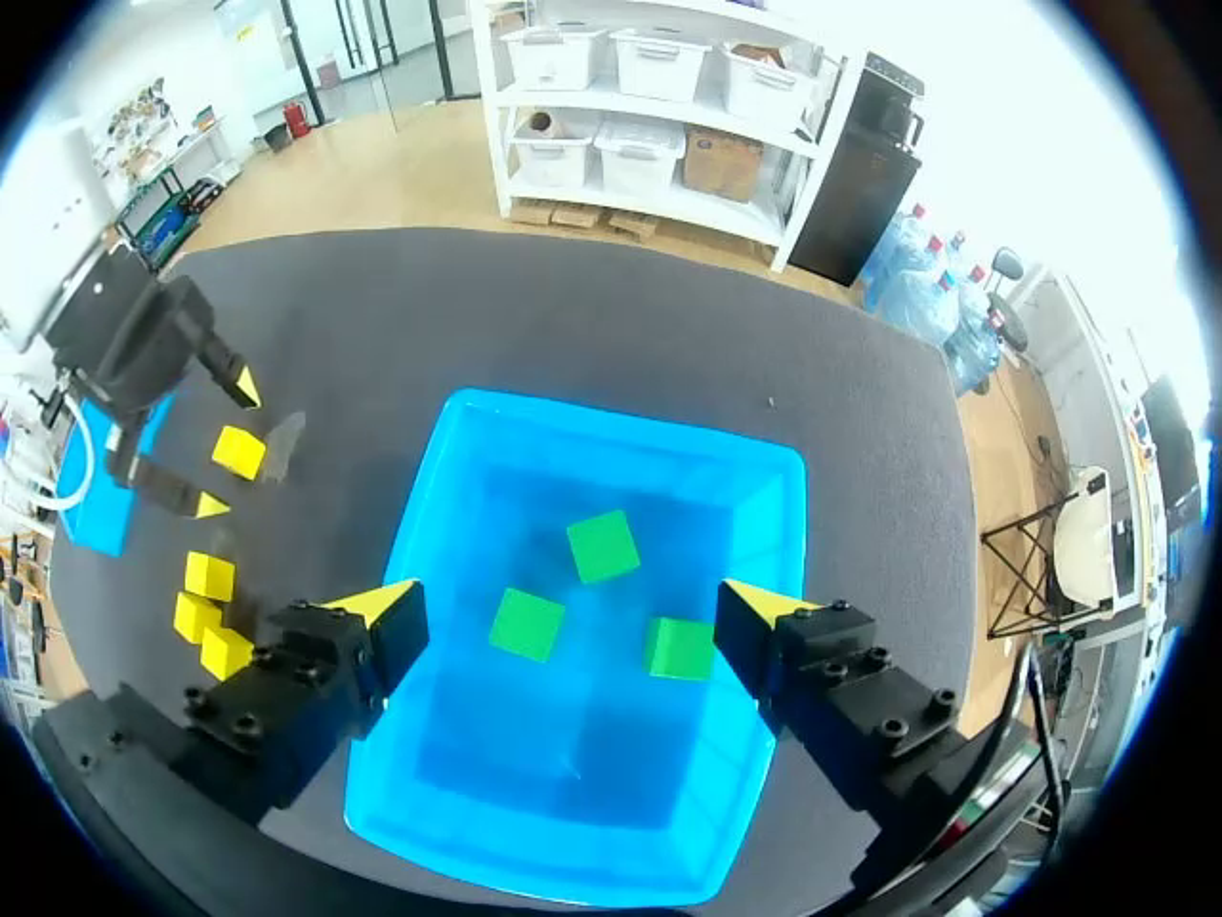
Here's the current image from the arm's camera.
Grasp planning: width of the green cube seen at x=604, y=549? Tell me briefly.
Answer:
Edge to edge, the green cube seen at x=604, y=549 spans 2.9 cm.
